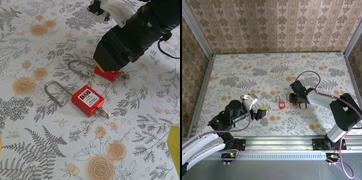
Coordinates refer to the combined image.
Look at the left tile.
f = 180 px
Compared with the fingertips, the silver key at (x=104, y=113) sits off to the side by 3.8 centimetres right.
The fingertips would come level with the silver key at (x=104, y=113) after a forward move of 16.9 centimetres.
